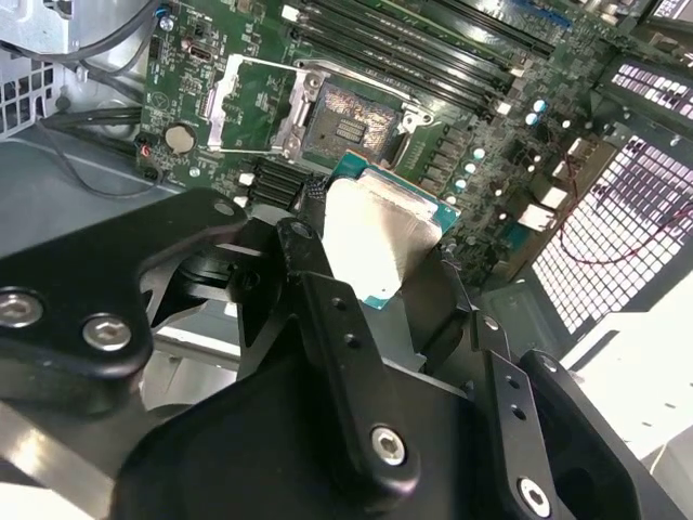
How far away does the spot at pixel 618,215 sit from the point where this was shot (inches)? Somewhere near 10.3 in.
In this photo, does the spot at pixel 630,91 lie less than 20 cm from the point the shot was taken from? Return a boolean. false
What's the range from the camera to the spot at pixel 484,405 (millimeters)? Somewhere near 84 mm.
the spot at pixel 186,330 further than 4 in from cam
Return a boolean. true
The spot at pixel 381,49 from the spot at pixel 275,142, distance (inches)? Somewhere around 3.8 in.
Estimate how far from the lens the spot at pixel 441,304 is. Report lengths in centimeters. 12.8 cm.
